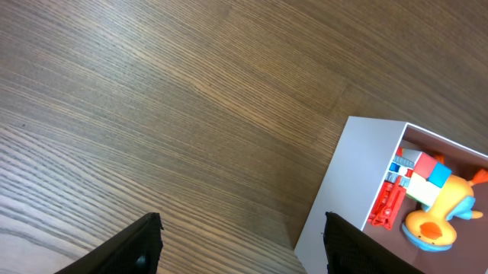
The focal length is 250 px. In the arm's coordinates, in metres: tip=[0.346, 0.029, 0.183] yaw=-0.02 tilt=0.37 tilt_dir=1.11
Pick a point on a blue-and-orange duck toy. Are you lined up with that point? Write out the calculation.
Blue-and-orange duck toy: pixel (428, 228)
Spot straight below the gripper: (216, 146)
Offset right in the image ≈ 0.261 m
Offset up in the image ≈ -0.105 m
Image right, in the arm's axes = (cos(yaw), sin(yaw)) = (cos(-0.02), sin(-0.02)) = (1.000, -0.020)
Image up, in the arm's axes = (-sin(yaw), cos(yaw)) = (0.020, 1.000)
Move = offset right × image right + offset up × image up = 0.261 × (1.000, -0.020) + (-0.105) × (0.020, 1.000) = (0.259, -0.110) m
Goal = tip + move = (0.346, 0.029) + (0.259, -0.110) = (0.605, -0.081) m
Length of the move = √(0.259² + (-0.110)²) = 0.281 m
Lined up (within 0.02 m)? 0.281 ≥ 0.02, so no
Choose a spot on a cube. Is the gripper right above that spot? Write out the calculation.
Cube: pixel (441, 172)
Spot straight below the gripper: (216, 146)
Offset right in the image ≈ 0.254 m
Offset up in the image ≈ -0.027 m
Image right, in the arm's axes = (cos(yaw), sin(yaw)) = (cos(-0.02), sin(-0.02)) = (1.000, -0.020)
Image up, in the arm's axes = (-sin(yaw), cos(yaw)) = (0.020, 1.000)
Move = offset right × image right + offset up × image up = 0.254 × (1.000, -0.020) + (-0.027) × (0.020, 1.000) = (0.253, -0.032) m
Goal = tip + move = (0.346, 0.029) + (0.253, -0.032) = (0.599, -0.003) m
Length of the move = √(0.253² + (-0.032)²) = 0.255 m
Lined up (within 0.02 m)? 0.255 ≥ 0.02, so no
